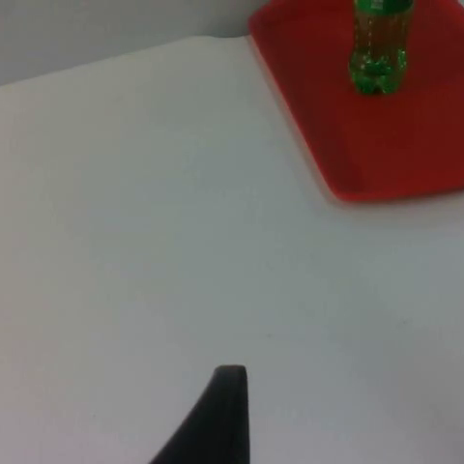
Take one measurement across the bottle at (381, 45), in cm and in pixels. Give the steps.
True span ~ 5.2 cm
Endpoints: (354, 44), (405, 47)
Span in pixels = sqrt((405 - 354)**2 + (47 - 44)**2) = 51 px
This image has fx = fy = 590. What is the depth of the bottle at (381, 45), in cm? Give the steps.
Distance from the camera = focal length * true span / span in pixels = 590 * 5.2 / 51 = 60.2 cm
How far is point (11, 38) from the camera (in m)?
0.667
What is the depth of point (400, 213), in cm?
53.7
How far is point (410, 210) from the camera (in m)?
0.539
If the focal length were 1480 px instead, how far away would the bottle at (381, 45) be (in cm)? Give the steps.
Distance from the camera = focal length * true span / span in pixels = 1480 * 5.2 / 51 = 150.9 cm
